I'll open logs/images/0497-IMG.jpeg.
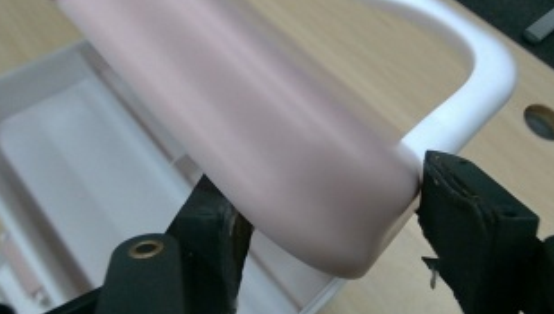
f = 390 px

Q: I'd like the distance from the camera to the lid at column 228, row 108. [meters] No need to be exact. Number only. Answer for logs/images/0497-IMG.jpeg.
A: 0.09
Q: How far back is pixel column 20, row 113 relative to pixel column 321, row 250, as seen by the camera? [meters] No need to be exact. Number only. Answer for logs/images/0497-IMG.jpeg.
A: 0.17
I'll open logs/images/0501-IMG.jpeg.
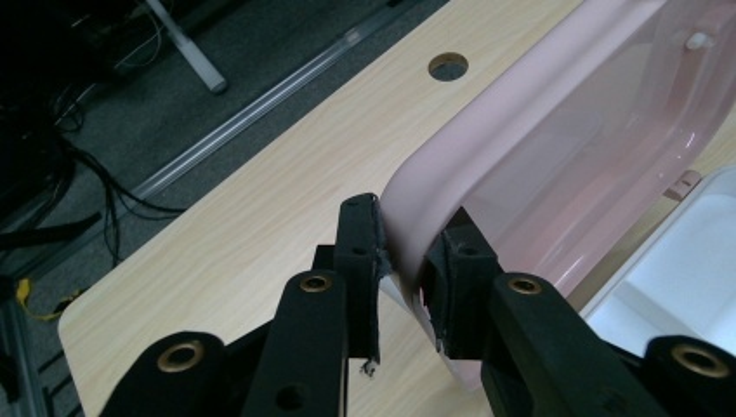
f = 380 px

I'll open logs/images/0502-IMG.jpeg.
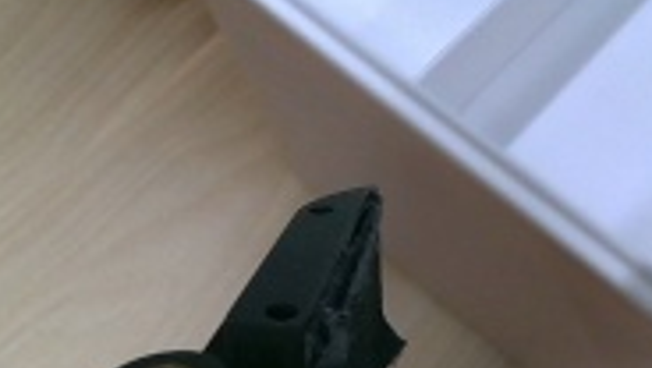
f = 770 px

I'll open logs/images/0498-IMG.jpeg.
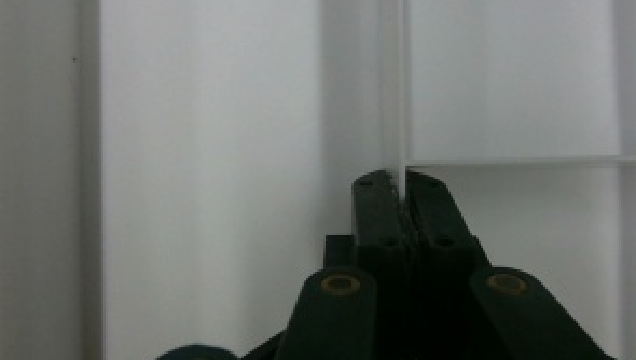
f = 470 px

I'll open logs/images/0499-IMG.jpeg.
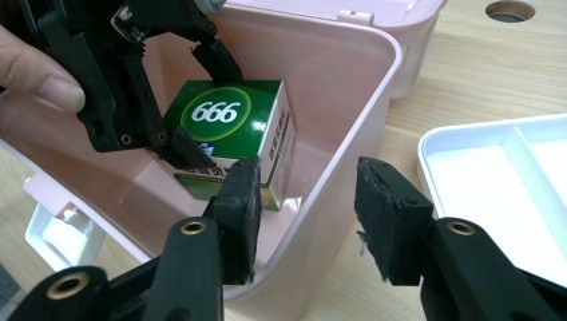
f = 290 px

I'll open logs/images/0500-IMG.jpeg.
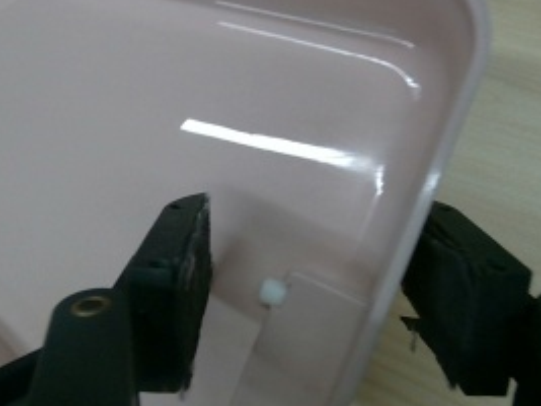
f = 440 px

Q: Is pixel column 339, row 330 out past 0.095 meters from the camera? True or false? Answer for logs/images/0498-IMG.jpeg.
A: False
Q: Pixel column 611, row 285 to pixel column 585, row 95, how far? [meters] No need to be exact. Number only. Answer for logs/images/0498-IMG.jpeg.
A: 0.07
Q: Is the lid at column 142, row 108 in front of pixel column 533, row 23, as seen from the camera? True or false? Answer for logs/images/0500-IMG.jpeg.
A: True
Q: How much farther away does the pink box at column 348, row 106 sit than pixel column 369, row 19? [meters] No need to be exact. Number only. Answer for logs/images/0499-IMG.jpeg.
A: 0.05
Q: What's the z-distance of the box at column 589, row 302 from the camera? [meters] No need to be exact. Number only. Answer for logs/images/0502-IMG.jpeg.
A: 0.13
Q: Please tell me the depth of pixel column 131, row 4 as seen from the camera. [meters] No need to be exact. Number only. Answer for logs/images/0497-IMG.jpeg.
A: 0.09
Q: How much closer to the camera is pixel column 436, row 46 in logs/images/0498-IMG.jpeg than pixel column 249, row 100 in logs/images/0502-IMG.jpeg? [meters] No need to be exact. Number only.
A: 0.13
